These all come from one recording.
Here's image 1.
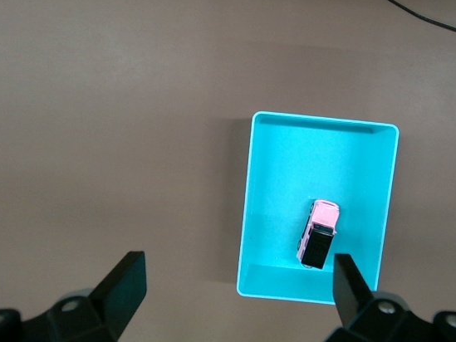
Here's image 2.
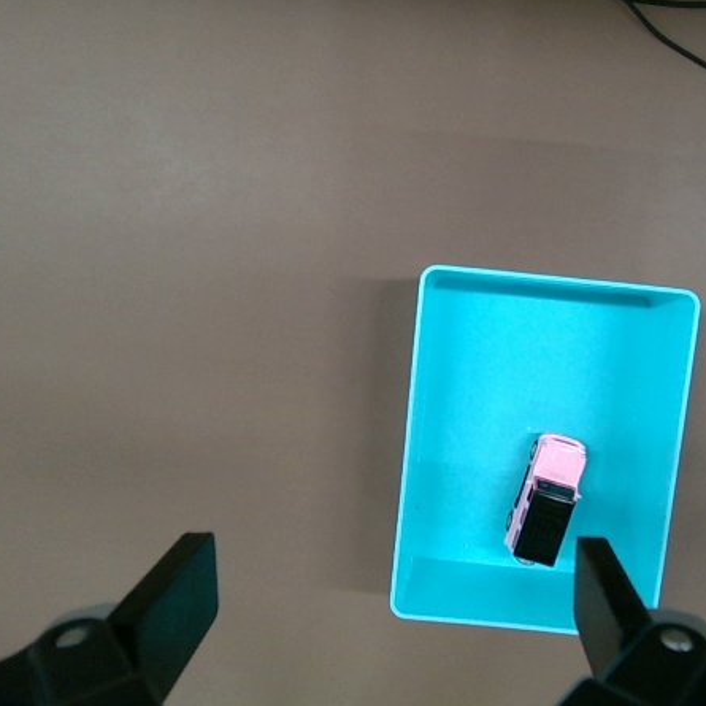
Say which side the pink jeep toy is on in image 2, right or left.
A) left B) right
B)

